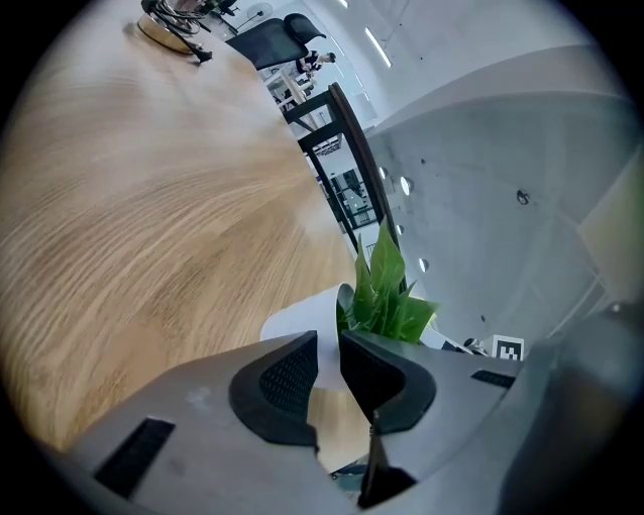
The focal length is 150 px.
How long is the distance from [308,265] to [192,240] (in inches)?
8.65

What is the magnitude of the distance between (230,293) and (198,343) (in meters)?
0.056

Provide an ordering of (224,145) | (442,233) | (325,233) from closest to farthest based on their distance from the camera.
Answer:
(224,145) < (325,233) < (442,233)

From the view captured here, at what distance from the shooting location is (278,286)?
0.679 feet

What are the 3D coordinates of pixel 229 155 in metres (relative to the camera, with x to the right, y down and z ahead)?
(-0.136, -0.151, 0.181)

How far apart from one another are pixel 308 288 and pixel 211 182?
0.224 meters

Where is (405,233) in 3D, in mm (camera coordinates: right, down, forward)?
(4003, -1144, 6772)

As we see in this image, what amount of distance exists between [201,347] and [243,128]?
0.350m

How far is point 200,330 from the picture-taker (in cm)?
9.8

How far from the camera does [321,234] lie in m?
0.447

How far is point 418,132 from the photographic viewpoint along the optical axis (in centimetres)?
313.7

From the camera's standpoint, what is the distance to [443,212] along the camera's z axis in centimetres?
386.9

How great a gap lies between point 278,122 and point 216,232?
19.60 inches

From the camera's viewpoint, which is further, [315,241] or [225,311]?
[315,241]

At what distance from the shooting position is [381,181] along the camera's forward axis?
657 mm

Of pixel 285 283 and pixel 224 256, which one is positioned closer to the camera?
pixel 224 256

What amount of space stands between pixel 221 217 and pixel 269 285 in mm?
100

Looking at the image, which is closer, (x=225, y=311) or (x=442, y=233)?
(x=225, y=311)

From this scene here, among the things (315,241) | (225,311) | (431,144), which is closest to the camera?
(225,311)

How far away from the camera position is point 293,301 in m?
0.226

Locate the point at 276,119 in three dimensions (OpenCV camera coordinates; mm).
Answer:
(-154, -457, 394)

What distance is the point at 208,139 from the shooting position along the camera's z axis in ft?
0.479

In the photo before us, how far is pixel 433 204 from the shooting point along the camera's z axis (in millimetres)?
4252
